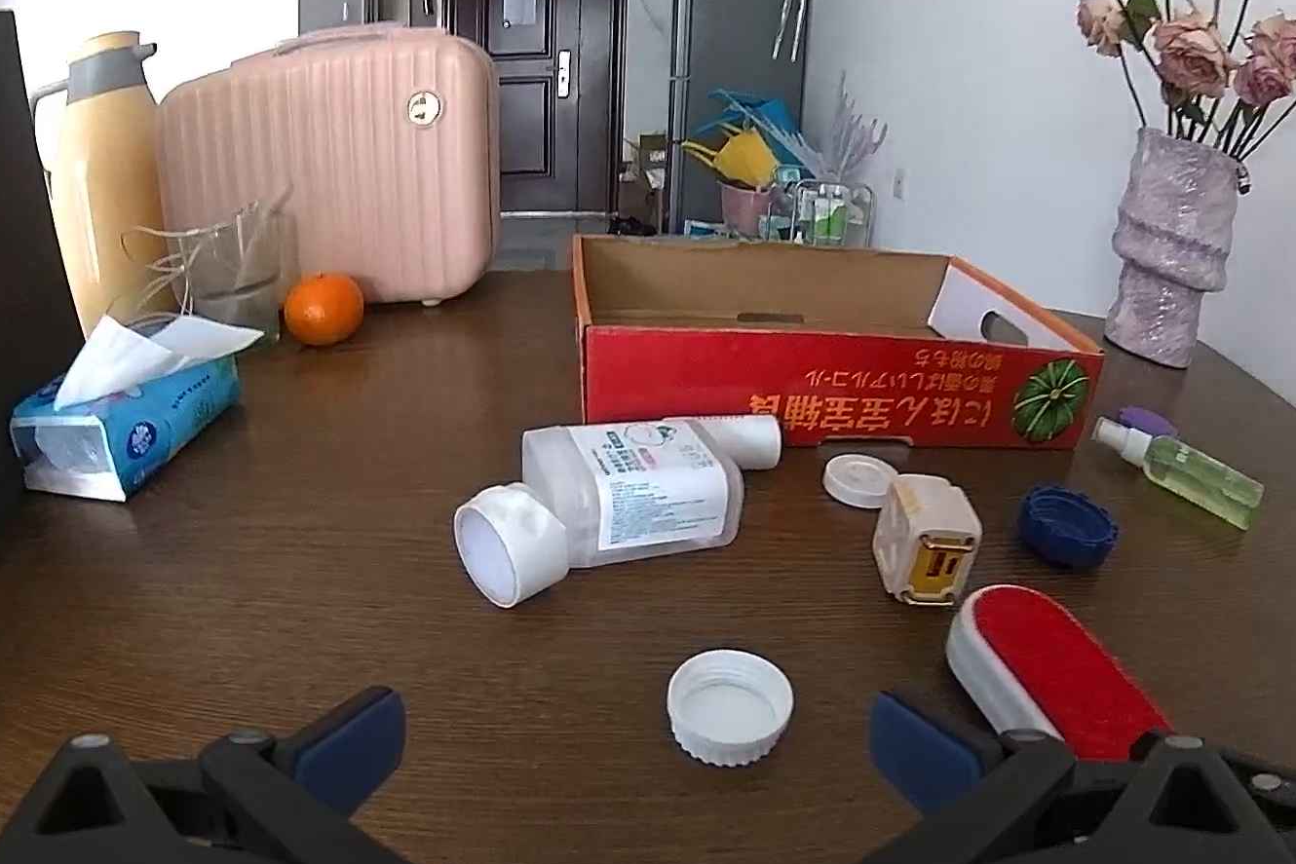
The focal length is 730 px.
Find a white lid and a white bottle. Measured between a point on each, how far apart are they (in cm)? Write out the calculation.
White lid: pixel (728, 701), depth ≈ 23.6 cm
White bottle: pixel (608, 491), depth ≈ 28.8 cm
Offset in the image plane ≈ 8.3 cm
Depth offset = 28.8 - 23.6 = 5.2 cm
Total distance = sqrt(offset in the image plane^2 + depth offset^2) = sqrt(8.3^2 + 5.2^2) = 9.8 cm
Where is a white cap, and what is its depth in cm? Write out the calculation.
Pixel: (511, 544)
Opposite edges: (483, 491), (538, 591)
Apparent size = sqrt((538 - 483)^2 + (591 - 491)^2) = 114 px
Actual size ≈ 4.4 cm
Depth = focal length * actual size / apparent size = 730 * 4.4 / 114 = 28.2 cm
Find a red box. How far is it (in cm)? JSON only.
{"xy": [830, 341], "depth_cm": 36.6}
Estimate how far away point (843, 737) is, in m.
0.238
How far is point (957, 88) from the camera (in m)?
1.413
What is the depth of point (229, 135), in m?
0.481
